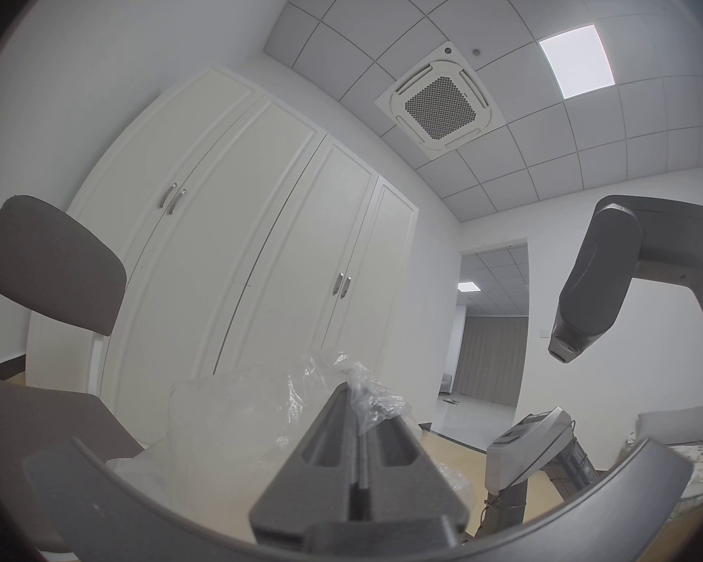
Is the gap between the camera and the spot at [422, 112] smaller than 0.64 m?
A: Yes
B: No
B
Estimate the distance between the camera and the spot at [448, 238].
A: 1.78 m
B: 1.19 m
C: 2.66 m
C
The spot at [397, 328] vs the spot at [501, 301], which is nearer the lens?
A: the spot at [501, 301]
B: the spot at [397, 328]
B
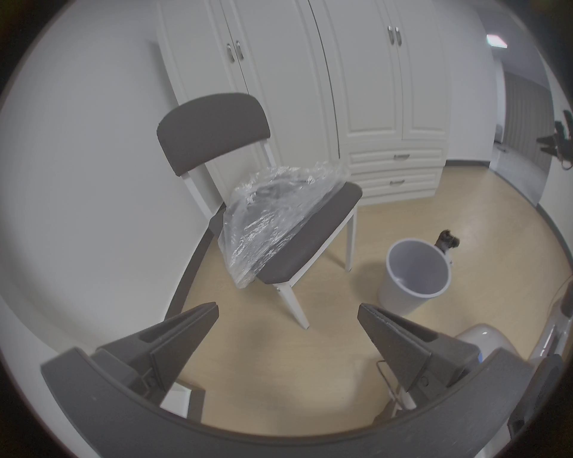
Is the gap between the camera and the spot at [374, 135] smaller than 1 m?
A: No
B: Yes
B
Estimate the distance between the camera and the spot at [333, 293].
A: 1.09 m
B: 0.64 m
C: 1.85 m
B
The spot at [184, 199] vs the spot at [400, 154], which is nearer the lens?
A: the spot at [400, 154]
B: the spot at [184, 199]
A
